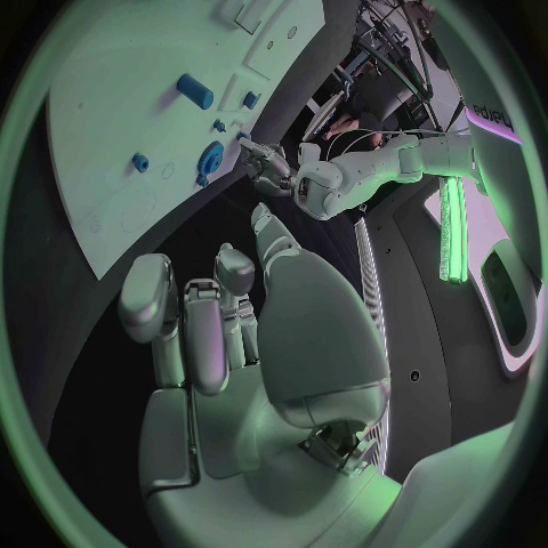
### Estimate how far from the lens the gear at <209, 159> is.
24.0 centimeters

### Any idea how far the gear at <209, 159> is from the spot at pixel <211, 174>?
7.8 centimeters

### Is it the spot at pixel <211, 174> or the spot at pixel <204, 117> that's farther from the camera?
The spot at pixel <211, 174>

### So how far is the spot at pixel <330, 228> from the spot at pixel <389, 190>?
177.1 centimeters

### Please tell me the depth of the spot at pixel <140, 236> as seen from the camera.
20.9 centimeters

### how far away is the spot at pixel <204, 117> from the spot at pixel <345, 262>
192.1 centimeters

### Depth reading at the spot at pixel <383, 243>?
186.6 centimeters

